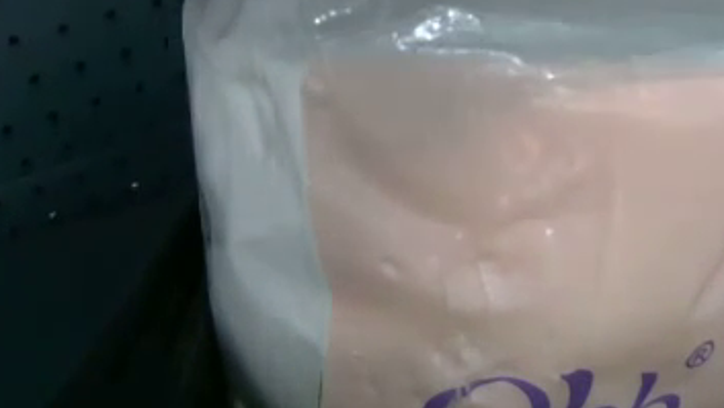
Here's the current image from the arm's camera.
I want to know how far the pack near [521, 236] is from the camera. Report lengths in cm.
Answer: It's about 7.1 cm away.
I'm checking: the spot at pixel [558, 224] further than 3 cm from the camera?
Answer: yes
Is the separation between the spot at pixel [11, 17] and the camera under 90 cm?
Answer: yes
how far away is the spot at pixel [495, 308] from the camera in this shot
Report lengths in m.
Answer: Depth: 0.073 m.
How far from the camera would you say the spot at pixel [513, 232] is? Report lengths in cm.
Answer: It's about 7.0 cm away.
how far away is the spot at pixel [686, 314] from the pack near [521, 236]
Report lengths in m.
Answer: 0.025 m
